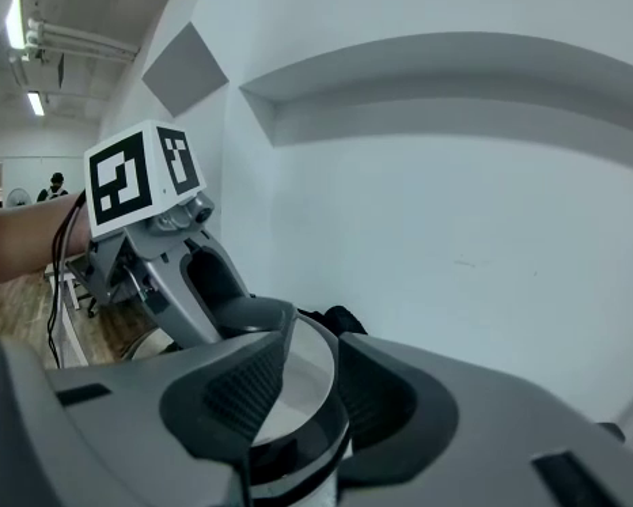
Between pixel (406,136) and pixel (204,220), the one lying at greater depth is pixel (406,136).
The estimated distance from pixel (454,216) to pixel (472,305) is 21.5 cm.
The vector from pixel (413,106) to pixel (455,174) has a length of 19.3 cm.
